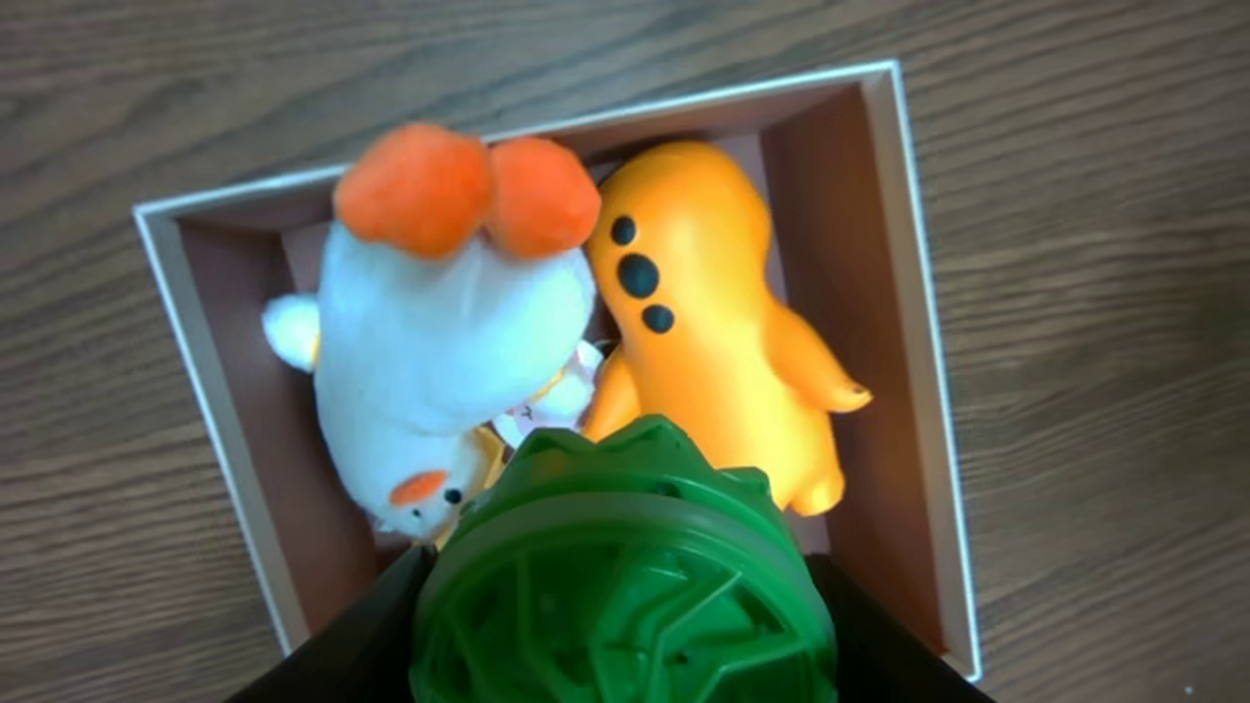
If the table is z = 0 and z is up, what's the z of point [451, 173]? 11.9 cm.
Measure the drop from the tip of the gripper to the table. 16.2 cm.
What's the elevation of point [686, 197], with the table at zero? 6.3 cm.
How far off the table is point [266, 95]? 0.0 cm.
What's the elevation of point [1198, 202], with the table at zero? 0.0 cm.
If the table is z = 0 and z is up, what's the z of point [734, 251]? 6.3 cm.
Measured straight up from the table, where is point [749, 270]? 6.1 cm.
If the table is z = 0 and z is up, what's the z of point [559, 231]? 9.6 cm.
